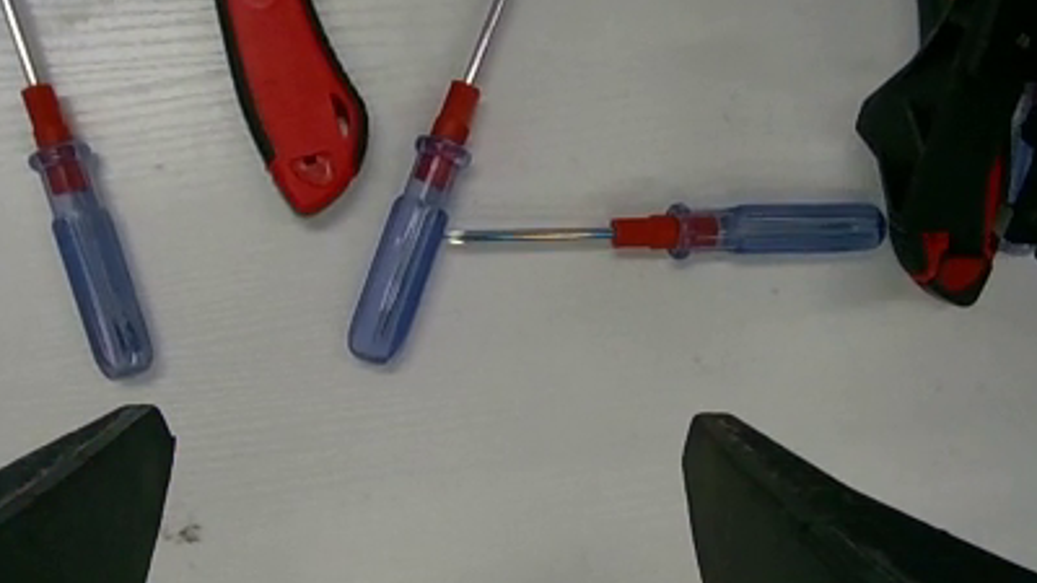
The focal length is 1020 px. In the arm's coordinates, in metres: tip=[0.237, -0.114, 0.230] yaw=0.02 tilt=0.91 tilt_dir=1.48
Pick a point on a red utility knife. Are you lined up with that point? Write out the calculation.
Red utility knife: pixel (307, 117)
Where the gripper would land, going straight down: (361, 378)
Gap right in the image ≈ -0.019 m
Gap up in the image ≈ 0.087 m
Image right, in the arm's axes = (cos(yaw), sin(yaw)) = (cos(0.02), sin(0.02)) = (1.000, 0.020)
Image up, in the arm's axes = (-sin(yaw), cos(yaw)) = (-0.020, 1.000)
Move = gap right * image right + gap up * image up = -0.019 * (1.000, 0.020) + 0.087 * (-0.020, 1.000) = (-0.021, 0.087) m
Target = tip + move = (0.237, -0.114) + (-0.021, 0.087) = (0.216, -0.027) m
Length of the move = sqrt((-0.021)^2 + 0.087^2) = 0.089 m
Lined up (within 0.02 m)? 0.089 >= 0.02, so no
